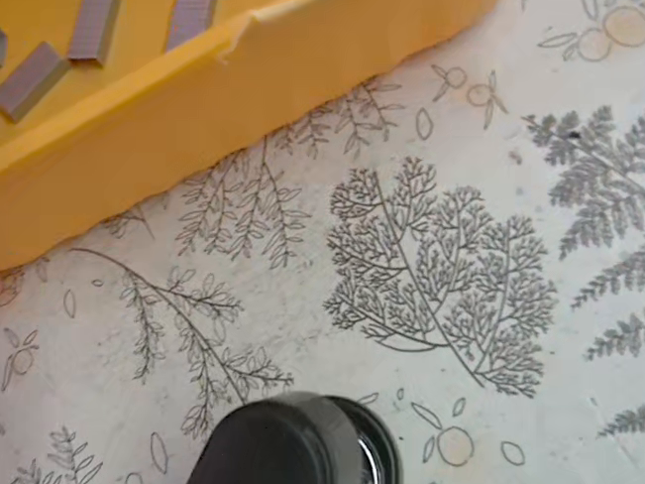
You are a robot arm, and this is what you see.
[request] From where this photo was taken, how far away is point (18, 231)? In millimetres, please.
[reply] 185 millimeters
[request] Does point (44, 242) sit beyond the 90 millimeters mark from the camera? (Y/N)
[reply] Y
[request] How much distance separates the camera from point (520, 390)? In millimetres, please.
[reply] 179 millimeters
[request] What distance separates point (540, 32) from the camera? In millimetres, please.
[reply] 211 millimeters
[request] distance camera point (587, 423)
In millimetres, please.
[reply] 175 millimeters
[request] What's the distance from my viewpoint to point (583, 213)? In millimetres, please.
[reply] 191 millimeters
